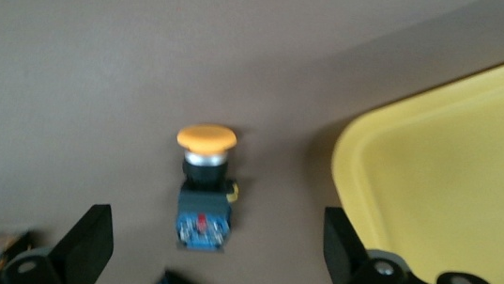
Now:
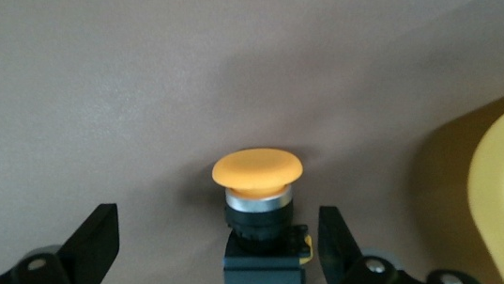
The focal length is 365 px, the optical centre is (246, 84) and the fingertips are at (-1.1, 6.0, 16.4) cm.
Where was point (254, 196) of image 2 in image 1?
[204, 155]
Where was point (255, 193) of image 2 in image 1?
[204, 154]
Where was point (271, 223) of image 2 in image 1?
[212, 173]
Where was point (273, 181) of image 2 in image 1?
[217, 147]
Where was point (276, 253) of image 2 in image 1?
[212, 190]
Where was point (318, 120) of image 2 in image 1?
[250, 110]
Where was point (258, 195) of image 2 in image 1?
[206, 155]
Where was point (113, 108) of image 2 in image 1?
[110, 87]
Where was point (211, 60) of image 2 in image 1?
[184, 61]
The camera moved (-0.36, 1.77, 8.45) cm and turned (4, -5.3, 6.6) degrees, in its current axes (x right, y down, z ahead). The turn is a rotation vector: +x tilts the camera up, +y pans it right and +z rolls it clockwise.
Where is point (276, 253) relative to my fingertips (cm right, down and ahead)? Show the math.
Match in image 1: (212, 190)
Lens distortion: small
Without the rotation = (212, 190) rotated by (-4, 5.3, -6.6) degrees = (260, 219)
Parallax in y = 219 - 253 = -34 px
Pixels from centre = 219 - 84 = 135 px
Depth = (focal length * move down - pixels from centre * move ahead) / parallax = (365 * 1.77 - 135 * 8.45) / (-34) = (646.05 - 1140.75) / (-34) = -494.7 / (-34) = 14.5 cm
Right of the camera = (x - centre x) * depth / focal length = (276 - 246) * 14.5 / 365 = 1.2 cm
Down from the camera = (y - centre y) * depth / focal length = (253 - 84) * 14.5 / 365 = 6.7 cm
Offset = (right, down, depth) - fingertips = (1.2, 6.7, 14.5) - (-1.1, 6.0, 16.4) = (2.3, 0.7, -1.9) cm
If I closed now, would that point be between the fingertips? maybe
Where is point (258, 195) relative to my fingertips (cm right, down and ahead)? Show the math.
Match in image 1: (206, 155)
Lens distortion: small, but there's too little parallax to triangulate reliably
Depth ~ 14.7 cm
Right of the camera = (x - centre x) * depth / focal length = (258 - 246) * 14.7 / 365 = 0.5 cm
Down from the camera = (y - centre y) * depth / focal length = (195 - 84) * 14.7 / 365 = 4.5 cm
Offset = (right, down, depth) - fingertips = (0.5, 4.5, 14.7) - (-1.1, 6.0, 16.4) = (1.6, -1.5, -1.7) cm
If I closed now, would that point be between the fingertips? maybe
